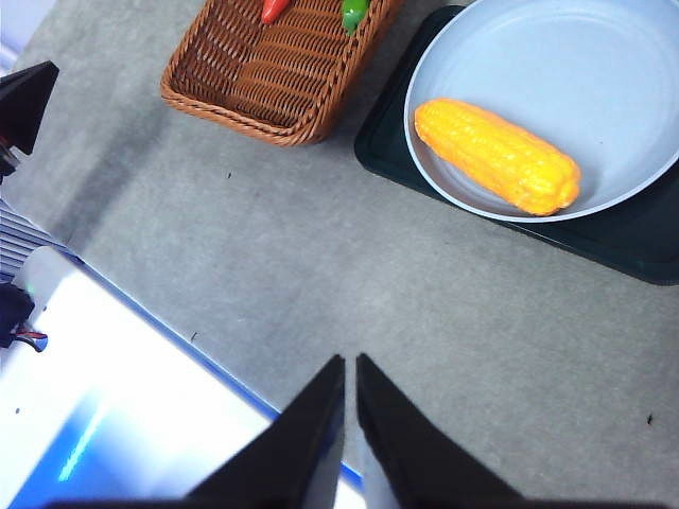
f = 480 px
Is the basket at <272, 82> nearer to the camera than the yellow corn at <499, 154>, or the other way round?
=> The yellow corn.
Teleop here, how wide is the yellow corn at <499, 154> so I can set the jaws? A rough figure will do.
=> 4 centimeters.
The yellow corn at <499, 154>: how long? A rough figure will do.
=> 13 centimeters.
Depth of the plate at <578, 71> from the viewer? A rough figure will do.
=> 35 centimeters.
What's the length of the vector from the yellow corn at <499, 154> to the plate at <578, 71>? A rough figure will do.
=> 11 centimeters.
